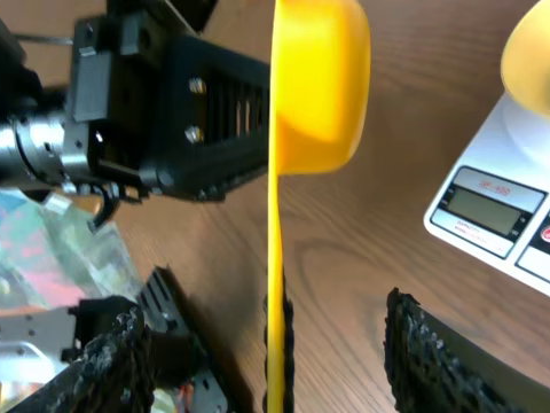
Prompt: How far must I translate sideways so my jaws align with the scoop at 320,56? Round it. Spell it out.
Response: two centimetres to the right

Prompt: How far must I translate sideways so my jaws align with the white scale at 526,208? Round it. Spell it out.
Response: nineteen centimetres to the right

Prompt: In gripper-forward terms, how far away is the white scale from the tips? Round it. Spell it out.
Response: seventeen centimetres

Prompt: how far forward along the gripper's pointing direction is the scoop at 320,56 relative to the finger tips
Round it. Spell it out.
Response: four centimetres

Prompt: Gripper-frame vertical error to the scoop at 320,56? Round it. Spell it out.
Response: seven centimetres up

